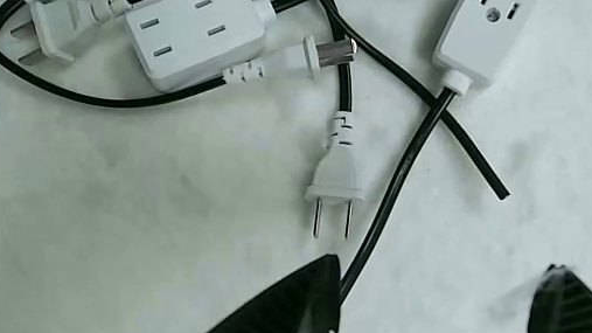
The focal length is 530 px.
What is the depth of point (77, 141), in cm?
21.5
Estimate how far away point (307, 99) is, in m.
0.221
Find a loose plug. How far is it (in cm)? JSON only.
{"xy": [336, 175], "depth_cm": 21.4}
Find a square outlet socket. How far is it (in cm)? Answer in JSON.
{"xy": [488, 5], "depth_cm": 20.7}
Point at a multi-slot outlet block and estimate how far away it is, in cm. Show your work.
Position in the image: (196, 33)
Endpoints: (138, 55), (271, 8)
Size in the image = √((271 - 138)² + (55 - 8)²) = 141 px
Real size ≈ 5.4 cm
Depth = focal length · real size / size in the image = 530 · 5.4 / 141 = 20.3 cm
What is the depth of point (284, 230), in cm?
21.4
